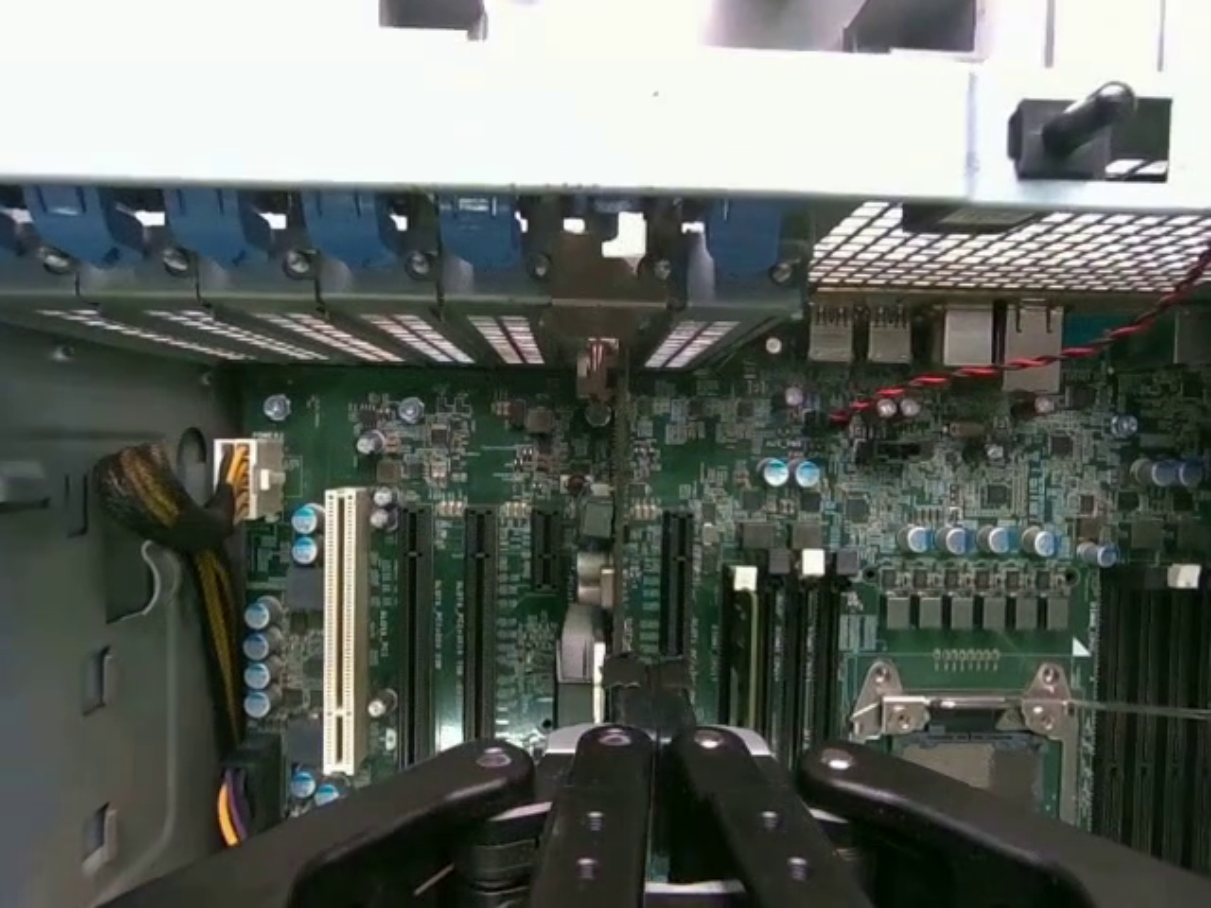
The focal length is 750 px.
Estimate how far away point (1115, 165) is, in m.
0.089
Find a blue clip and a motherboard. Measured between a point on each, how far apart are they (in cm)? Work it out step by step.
Blue clip: pixel (216, 226), depth: about 11.3 cm
Motherboard: pixel (877, 577), depth: about 23.9 cm
Gap in the image plane: about 16.5 cm
Depth gap = 23.9 - 11.3 = 12.6 cm
Straight-line distance = sqrt(gap in the image plane^2 + depth gap^2) = sqrt(16.5^2 + 12.6^2) = 20.8 cm
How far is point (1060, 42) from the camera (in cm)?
25.9
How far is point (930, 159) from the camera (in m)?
0.087
